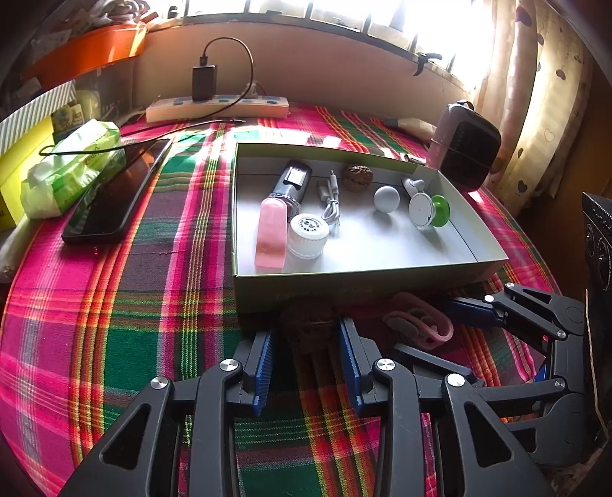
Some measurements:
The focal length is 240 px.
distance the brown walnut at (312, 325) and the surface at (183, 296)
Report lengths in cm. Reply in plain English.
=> I get 7.9cm.
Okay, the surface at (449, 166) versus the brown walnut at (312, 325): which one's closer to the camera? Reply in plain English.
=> It's the brown walnut at (312, 325).
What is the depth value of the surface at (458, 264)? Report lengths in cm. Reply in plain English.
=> 13.8cm or so.
